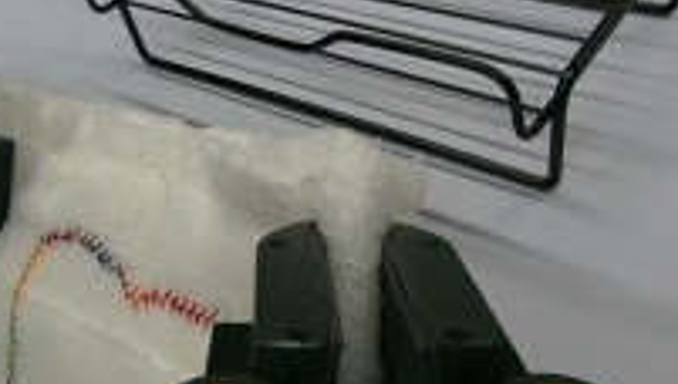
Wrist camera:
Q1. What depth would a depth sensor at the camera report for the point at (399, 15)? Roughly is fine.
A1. The point at (399, 15) sits about 332 mm away.

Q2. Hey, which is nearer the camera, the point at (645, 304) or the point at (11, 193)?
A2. Closer: the point at (11, 193)

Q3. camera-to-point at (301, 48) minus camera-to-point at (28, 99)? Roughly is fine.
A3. The gap is 163 mm.

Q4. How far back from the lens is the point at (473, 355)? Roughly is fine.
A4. Approximately 75 mm.

